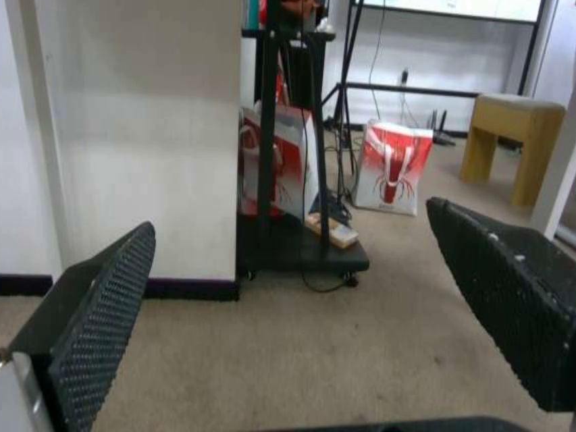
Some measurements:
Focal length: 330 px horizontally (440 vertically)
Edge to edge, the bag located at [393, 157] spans 27 centimetres.
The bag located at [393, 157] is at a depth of 143 centimetres.
